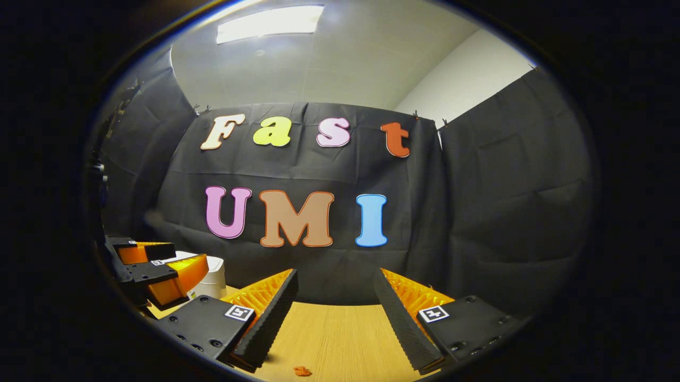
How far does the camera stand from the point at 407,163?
88.0cm

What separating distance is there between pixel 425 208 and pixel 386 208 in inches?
8.64

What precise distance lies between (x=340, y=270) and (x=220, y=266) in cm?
51.4

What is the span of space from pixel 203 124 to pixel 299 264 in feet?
4.11

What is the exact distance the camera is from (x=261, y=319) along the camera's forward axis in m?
0.07

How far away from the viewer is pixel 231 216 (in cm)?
75.3

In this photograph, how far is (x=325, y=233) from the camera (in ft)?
2.52

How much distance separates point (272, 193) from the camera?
791 mm

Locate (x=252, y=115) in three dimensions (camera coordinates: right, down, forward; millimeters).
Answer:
(-558, -703, 929)

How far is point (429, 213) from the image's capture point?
2.648 feet

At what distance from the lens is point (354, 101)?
200.8 cm

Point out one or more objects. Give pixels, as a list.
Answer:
- scrap [303,372]

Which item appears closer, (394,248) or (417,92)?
(394,248)

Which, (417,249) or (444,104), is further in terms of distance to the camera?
(444,104)

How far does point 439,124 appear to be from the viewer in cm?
114.0

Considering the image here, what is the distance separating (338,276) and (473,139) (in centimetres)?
112.8

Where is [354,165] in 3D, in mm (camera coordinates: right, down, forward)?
(98, -242, 845)
